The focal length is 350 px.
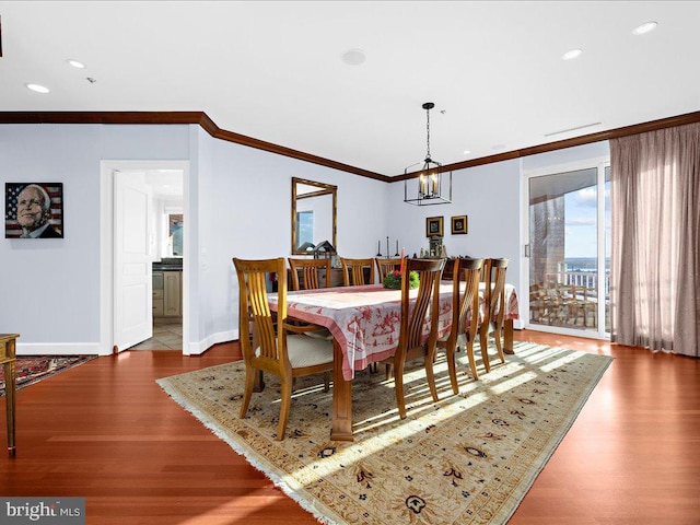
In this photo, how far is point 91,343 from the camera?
3.65 meters

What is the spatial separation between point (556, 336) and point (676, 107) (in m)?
2.77

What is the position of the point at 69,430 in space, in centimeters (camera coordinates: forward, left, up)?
(202, 161, -97)

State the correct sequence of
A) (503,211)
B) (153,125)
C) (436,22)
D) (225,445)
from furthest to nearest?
1. (503,211)
2. (153,125)
3. (436,22)
4. (225,445)

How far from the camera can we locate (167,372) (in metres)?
3.11

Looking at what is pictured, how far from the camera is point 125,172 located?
13.0ft

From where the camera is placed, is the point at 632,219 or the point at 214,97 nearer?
the point at 214,97

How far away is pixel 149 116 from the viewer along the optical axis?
3637mm

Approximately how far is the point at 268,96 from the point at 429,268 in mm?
2287

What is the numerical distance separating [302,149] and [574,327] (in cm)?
438

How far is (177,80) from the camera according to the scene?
296 centimetres

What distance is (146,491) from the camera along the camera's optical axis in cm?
149

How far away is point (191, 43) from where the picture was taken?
2436mm

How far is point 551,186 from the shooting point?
15.7ft

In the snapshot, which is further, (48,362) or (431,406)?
(48,362)

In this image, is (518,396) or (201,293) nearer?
(518,396)

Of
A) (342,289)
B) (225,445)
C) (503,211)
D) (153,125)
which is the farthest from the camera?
(503,211)

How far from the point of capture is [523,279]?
194 inches

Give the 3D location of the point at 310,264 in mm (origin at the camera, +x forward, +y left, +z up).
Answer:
(3461, 394, -16)

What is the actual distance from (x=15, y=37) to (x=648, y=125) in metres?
5.71

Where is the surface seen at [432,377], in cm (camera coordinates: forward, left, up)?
(237, -56, -78)

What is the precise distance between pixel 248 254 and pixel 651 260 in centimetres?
463

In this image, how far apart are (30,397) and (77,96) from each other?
8.59ft
